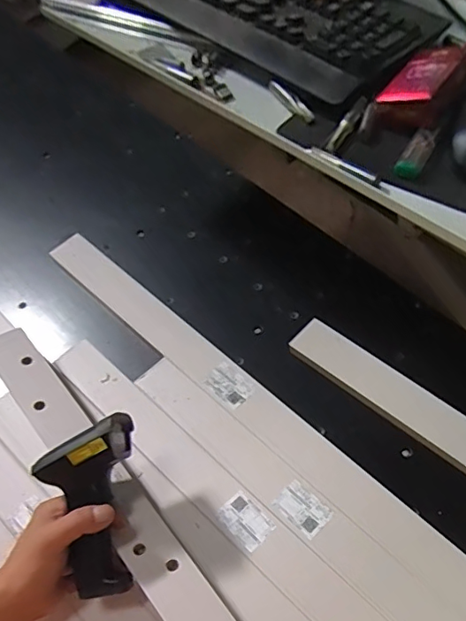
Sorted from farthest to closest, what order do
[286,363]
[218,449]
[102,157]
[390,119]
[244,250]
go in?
[102,157] → [244,250] → [286,363] → [218,449] → [390,119]

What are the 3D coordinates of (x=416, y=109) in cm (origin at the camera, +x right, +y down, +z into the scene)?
(16.1, -16.4, 47.1)

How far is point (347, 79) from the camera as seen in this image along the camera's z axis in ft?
1.71

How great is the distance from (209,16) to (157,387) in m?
0.39

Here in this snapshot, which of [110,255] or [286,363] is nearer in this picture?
[286,363]

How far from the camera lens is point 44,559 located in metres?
0.44

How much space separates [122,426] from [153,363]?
16.1 centimetres

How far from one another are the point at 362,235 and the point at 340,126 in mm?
1018

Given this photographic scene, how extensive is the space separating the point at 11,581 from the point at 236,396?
0.29 meters

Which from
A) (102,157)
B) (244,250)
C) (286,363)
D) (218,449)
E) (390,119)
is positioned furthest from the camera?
(102,157)

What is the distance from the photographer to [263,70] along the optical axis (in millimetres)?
583

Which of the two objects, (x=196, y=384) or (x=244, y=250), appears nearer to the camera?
(x=196, y=384)

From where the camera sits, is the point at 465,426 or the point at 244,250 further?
the point at 244,250

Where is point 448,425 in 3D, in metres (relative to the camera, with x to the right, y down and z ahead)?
(0.240, 0.127, 0.528)

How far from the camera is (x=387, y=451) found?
1.814 feet

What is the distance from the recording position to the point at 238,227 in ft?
2.58

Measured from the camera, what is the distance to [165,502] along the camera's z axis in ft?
1.77

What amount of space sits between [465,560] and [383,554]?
0.08 metres

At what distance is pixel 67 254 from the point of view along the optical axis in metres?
0.83

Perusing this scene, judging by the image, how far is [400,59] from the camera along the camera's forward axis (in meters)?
0.52

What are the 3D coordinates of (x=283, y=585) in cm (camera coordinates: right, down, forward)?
(4.7, 27.4, 46.1)

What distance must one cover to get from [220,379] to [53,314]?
0.31 metres

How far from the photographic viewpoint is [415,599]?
43.0cm
